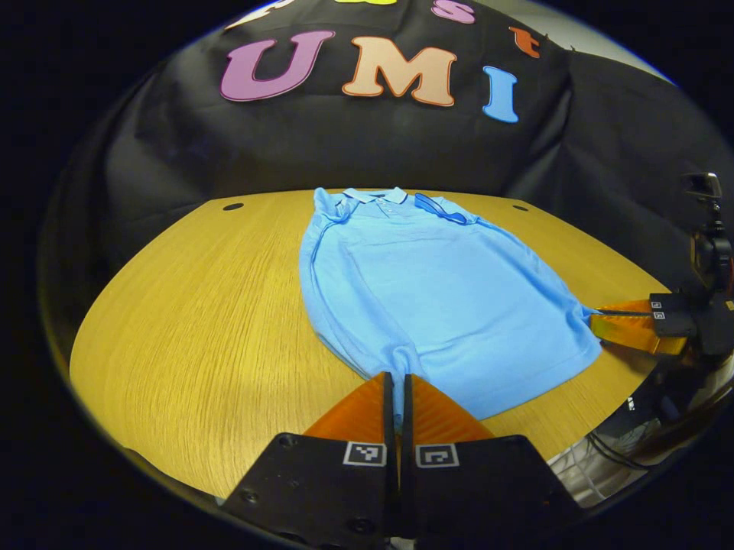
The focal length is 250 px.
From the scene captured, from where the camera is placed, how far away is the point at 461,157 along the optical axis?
0.646m

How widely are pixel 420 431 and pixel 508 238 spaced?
0.374 m

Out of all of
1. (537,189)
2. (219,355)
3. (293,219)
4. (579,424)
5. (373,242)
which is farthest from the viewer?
(537,189)

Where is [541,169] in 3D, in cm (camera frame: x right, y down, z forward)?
(63.3, -46.6, 66.2)

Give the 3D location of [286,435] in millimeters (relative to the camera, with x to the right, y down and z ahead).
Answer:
(-34, 69, 71)

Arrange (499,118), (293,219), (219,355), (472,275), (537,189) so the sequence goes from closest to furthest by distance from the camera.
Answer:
(219,355)
(472,275)
(293,219)
(499,118)
(537,189)

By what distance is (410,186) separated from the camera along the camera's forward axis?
0.697 metres

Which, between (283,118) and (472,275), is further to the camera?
(283,118)

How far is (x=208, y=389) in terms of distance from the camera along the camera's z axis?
0.139m

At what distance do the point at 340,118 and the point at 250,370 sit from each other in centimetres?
67.1

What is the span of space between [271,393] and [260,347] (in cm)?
4.9

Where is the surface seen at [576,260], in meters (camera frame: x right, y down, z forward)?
(0.385, -0.036, 0.330)

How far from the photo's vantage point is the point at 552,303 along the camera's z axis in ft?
0.710

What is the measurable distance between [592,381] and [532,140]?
0.924 metres

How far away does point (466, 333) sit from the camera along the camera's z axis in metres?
0.194

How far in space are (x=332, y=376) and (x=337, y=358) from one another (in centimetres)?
1.9

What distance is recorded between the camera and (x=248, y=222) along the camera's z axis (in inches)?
17.20

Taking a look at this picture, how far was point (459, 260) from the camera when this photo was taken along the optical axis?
0.299 m

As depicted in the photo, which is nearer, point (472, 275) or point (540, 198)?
point (472, 275)

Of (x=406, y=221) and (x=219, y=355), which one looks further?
(x=406, y=221)

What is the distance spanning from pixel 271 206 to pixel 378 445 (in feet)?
1.887

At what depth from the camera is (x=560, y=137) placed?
566mm

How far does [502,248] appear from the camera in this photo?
31.9 cm
